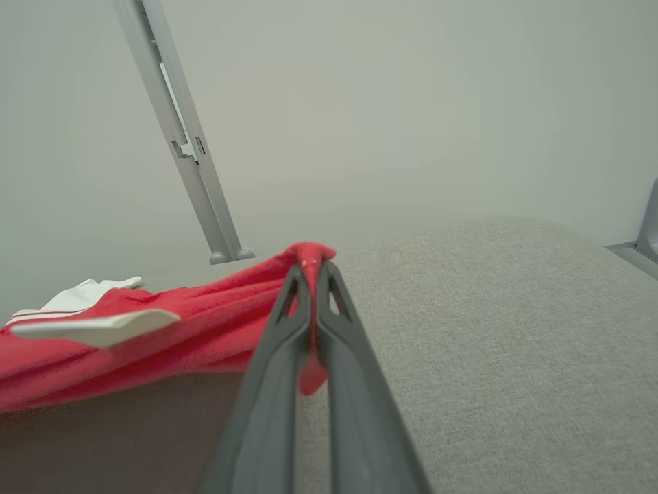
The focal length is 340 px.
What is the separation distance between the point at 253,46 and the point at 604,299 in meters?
0.619

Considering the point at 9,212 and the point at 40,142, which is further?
the point at 9,212

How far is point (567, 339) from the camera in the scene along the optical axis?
0.892ft

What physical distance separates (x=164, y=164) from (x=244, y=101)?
220 millimetres

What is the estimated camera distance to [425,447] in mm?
212

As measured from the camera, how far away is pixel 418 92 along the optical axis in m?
0.647

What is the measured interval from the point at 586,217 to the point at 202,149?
857mm

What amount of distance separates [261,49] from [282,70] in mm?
50

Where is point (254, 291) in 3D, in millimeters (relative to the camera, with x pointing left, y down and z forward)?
(28, 17, 126)

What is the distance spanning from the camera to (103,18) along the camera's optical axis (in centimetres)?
55.6

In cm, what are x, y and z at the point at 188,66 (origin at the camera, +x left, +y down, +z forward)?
(25.8, -33.4, 59.7)

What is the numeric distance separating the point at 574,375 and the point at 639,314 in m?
0.101

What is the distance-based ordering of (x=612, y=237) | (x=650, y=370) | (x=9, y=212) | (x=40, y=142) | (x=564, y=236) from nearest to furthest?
(x=650, y=370) < (x=564, y=236) < (x=40, y=142) < (x=9, y=212) < (x=612, y=237)

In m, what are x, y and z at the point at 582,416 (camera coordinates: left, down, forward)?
(-0.158, 0.106, 0.218)

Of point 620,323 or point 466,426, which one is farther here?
point 620,323

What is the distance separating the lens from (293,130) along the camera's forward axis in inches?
26.13

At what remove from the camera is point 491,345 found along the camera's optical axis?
0.901ft

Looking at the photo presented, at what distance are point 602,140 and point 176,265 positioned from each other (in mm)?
971

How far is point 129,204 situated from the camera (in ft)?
2.362

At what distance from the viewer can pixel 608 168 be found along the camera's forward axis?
29.30 inches

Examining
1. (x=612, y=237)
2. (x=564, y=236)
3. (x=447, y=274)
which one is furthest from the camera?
(x=612, y=237)

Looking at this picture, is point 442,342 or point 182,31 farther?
point 182,31

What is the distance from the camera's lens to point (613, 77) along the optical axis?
0.656 meters
